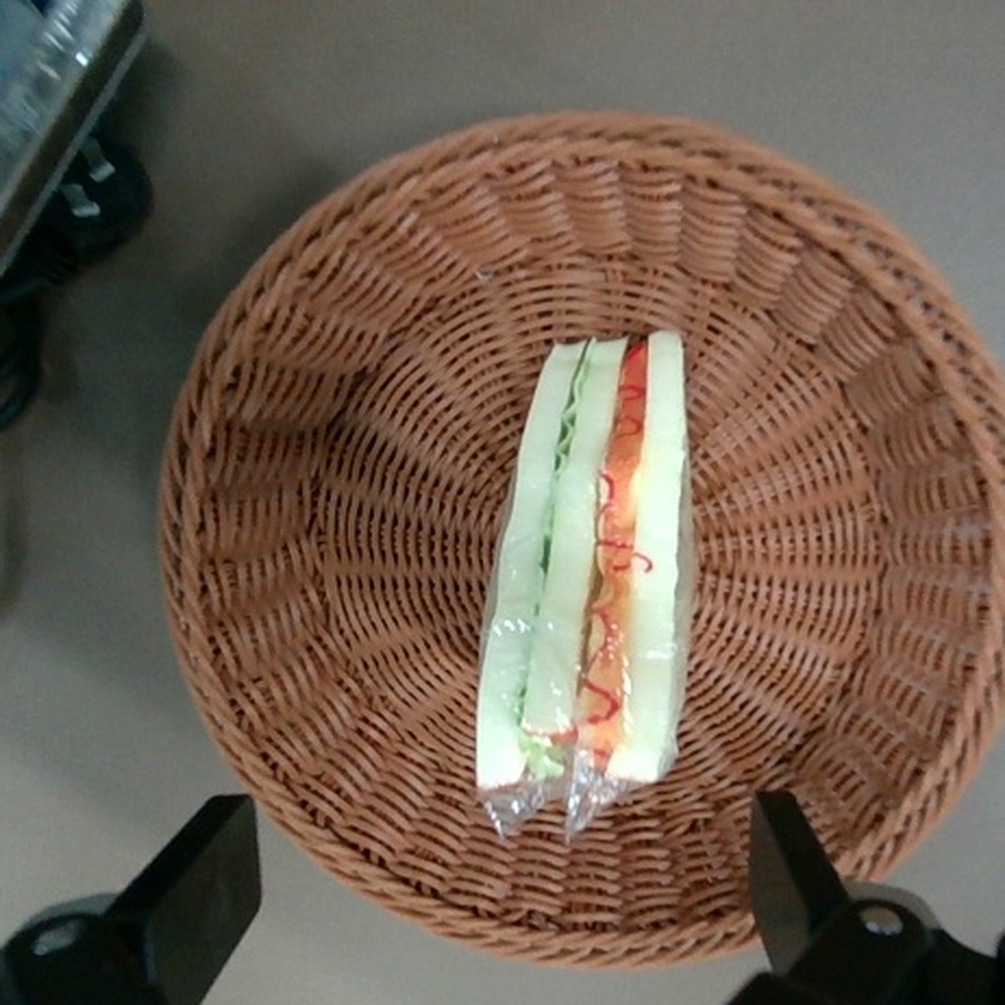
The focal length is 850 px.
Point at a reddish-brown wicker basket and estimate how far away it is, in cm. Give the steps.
Position in the image: (325, 433)
Edge pixels: (208, 728), (982, 347)
Apparent size = √((982 − 208)² + (728 − 347)²) = 863 px
Physical size ≈ 28.9 cm
Distance from the camera = focal length × physical size ÷ apparent size = 850 × 28.9 ÷ 863 = 28.5 cm
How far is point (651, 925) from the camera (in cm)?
30.9
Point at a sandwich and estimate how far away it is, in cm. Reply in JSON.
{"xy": [586, 568], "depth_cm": 23.6}
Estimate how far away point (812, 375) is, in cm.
29.5
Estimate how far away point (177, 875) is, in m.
0.12
